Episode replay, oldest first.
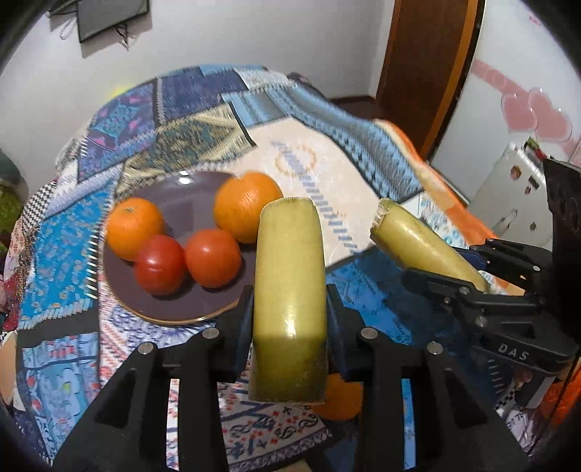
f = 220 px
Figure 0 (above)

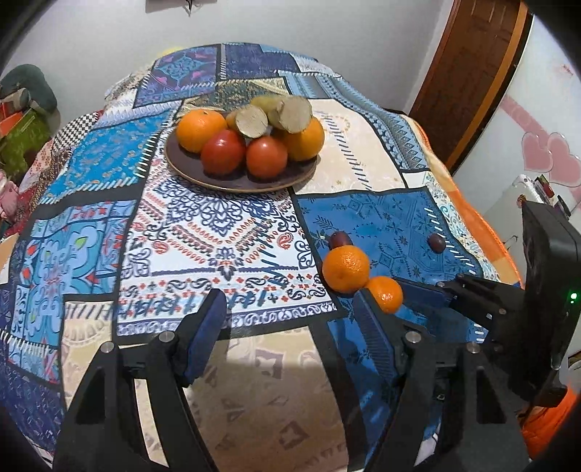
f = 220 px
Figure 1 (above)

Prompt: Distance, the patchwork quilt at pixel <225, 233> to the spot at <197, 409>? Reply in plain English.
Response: Roughly 139 mm.

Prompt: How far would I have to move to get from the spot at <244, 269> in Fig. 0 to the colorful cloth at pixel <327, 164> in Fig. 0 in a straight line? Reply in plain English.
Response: Just about 167 mm.

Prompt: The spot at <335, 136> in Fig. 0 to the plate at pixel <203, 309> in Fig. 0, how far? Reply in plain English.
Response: Straight line: 272 mm.

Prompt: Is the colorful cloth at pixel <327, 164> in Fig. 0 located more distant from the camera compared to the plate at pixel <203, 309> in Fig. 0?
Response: Yes

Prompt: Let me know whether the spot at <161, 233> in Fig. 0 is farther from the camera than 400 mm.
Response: No

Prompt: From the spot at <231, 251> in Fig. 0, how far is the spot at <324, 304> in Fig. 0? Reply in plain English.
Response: 93 mm or so.

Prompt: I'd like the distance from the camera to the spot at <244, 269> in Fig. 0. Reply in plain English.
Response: 196 mm from the camera.

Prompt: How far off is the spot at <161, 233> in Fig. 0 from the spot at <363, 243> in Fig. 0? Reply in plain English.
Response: roughly 202 mm

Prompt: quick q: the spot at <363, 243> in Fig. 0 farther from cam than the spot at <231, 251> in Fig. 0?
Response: Yes

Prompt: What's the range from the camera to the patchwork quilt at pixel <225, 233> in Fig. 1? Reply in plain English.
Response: The camera is 184 mm from the patchwork quilt at pixel <225, 233> in Fig. 1.

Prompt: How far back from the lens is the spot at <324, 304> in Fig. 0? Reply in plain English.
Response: Looks like 104 mm.

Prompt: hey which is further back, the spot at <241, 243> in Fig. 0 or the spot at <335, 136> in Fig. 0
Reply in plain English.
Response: The spot at <335, 136> in Fig. 0 is more distant.

